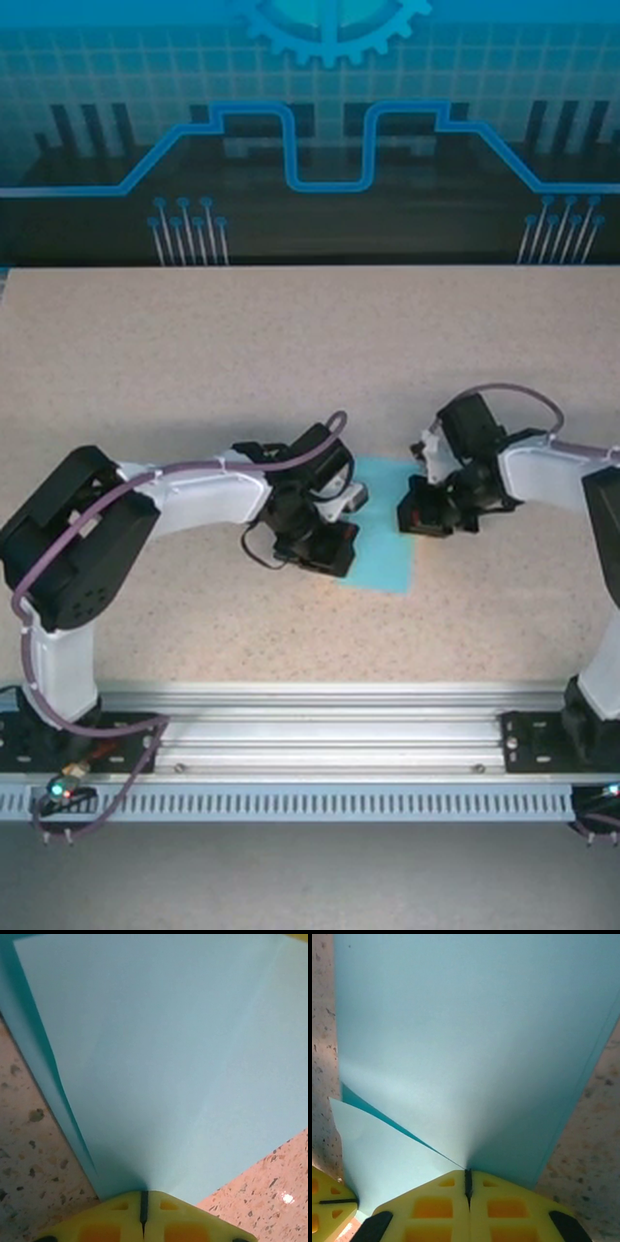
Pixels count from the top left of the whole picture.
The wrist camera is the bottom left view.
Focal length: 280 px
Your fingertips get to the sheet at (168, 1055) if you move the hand 0.01 m to the right, 0.05 m up and 0.01 m forward.
